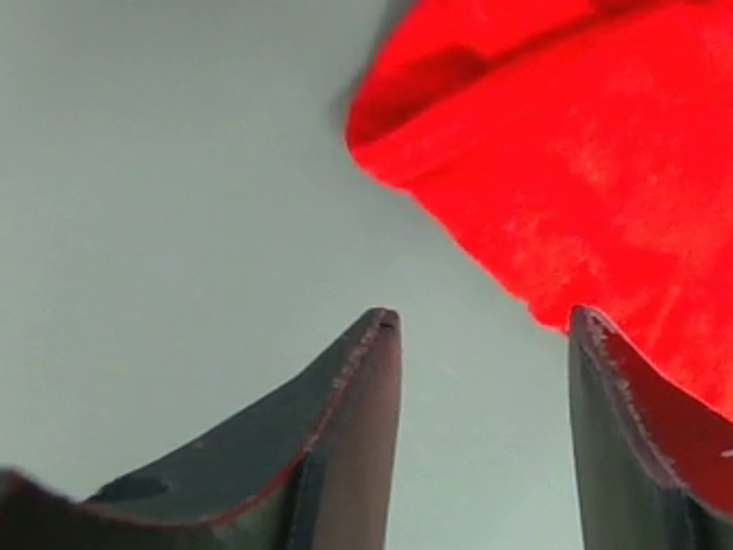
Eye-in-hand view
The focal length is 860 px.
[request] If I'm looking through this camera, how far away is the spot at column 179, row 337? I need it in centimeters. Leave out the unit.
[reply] 23.7
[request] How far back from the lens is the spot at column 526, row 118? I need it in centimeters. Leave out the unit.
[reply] 20.8
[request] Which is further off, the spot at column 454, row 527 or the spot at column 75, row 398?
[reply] spot at column 454, row 527
